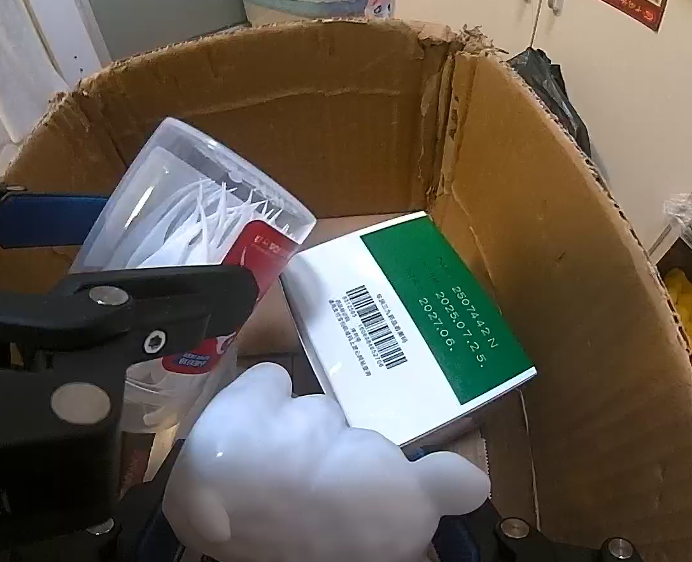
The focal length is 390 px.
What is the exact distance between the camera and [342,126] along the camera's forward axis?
22.1 cm

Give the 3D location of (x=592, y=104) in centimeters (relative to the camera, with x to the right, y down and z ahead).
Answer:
(38.2, -28.9, 47.9)

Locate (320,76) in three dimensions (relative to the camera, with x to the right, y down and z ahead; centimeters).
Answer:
(-1.1, -11.2, 19.3)

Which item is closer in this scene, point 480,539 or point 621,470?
point 480,539

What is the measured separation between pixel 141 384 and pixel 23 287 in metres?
0.10

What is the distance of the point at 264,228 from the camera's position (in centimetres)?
10.3

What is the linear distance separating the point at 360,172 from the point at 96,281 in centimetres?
21.1

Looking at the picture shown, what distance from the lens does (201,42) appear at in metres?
0.17

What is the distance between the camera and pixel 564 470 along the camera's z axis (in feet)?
0.38

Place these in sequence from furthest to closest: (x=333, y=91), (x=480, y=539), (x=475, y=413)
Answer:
(x=333, y=91) > (x=475, y=413) > (x=480, y=539)

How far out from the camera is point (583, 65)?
17.81 inches

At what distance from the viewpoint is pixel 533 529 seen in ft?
0.22

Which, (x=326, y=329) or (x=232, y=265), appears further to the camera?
(x=326, y=329)

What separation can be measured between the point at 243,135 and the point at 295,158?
1.41 inches

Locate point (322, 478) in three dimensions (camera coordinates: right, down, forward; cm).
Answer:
(-0.4, 4.0, 7.2)

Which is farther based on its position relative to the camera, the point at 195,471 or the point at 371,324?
the point at 371,324

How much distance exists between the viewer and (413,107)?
0.21m

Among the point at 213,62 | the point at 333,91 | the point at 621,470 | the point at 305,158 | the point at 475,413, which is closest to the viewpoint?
the point at 621,470

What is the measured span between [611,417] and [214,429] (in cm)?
11.2

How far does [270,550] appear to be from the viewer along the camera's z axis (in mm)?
66

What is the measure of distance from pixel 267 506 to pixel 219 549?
15 mm

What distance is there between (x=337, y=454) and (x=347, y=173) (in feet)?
0.67

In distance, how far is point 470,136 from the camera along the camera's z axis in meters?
0.20
